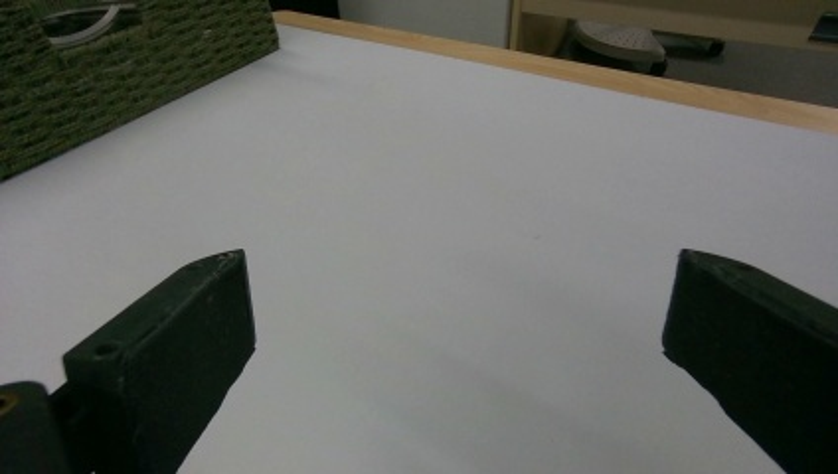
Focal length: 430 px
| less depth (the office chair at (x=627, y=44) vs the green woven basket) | the green woven basket |
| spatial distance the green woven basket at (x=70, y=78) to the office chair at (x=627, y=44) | 1.795 metres |
